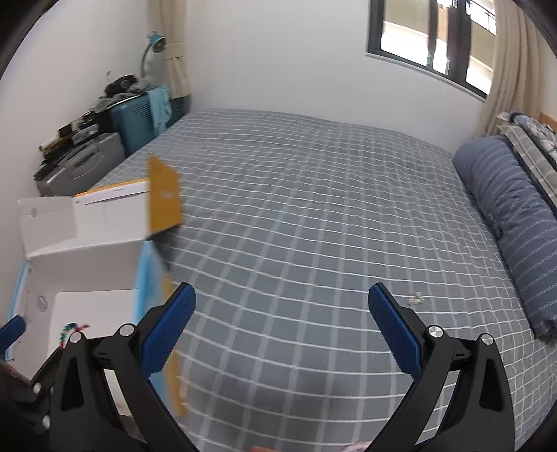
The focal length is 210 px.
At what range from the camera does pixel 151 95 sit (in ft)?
2.581

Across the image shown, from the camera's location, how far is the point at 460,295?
13.09 inches

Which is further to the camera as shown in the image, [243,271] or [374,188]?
[374,188]

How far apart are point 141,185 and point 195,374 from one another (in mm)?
435

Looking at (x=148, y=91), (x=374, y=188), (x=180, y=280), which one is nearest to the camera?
(x=180, y=280)

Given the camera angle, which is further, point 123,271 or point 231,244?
point 231,244

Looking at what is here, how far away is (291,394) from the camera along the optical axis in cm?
22.3

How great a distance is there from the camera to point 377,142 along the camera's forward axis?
0.833 meters

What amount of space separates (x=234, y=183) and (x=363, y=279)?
441 millimetres

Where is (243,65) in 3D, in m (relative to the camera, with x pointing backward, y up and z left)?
(-0.880, 0.845, 0.214)

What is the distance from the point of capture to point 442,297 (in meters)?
0.333

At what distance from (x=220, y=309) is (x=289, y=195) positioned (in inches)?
14.11

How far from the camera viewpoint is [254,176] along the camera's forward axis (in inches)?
25.40

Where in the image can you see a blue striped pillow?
[512,216]

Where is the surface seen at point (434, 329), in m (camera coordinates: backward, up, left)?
(-0.061, -0.040, -0.058)

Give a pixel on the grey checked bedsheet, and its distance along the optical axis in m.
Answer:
(313, 195), 0.584 m

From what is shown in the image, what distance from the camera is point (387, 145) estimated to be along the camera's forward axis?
0.823 m

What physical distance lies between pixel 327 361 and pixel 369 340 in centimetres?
7.7

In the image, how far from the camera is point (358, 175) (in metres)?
0.681
